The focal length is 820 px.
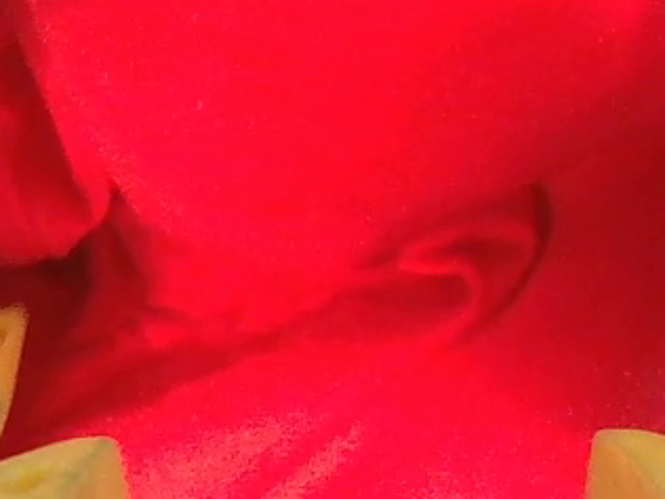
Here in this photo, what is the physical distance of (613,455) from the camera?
8.8 cm

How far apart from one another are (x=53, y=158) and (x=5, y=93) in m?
0.02

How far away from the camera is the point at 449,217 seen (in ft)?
0.57

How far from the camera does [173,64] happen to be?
170 mm

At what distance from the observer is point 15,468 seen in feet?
0.28

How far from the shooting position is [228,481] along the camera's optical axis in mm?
199

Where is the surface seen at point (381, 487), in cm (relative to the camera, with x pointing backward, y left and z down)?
(-18.5, -1.1, 5.1)

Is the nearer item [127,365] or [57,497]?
[57,497]

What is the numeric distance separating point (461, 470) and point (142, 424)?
0.261 feet

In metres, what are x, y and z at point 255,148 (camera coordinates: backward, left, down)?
(-0.171, 0.016, -0.021)

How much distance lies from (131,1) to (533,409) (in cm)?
11.8

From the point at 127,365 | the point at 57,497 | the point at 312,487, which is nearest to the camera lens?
the point at 57,497

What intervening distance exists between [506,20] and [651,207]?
0.05m

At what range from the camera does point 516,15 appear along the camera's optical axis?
0.15 meters

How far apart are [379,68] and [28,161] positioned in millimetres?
92

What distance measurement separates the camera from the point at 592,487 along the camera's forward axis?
0.314 ft

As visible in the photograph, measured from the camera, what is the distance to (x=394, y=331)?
18.3cm

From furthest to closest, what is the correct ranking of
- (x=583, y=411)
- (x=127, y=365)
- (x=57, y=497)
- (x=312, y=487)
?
(x=127, y=365), (x=312, y=487), (x=583, y=411), (x=57, y=497)

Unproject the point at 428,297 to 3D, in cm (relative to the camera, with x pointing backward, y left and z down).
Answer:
(-18.1, -2.1, 1.0)

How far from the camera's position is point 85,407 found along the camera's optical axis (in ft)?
0.71

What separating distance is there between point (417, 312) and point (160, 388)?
7.0 centimetres

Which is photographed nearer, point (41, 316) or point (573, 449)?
point (573, 449)

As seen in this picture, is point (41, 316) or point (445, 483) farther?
point (41, 316)
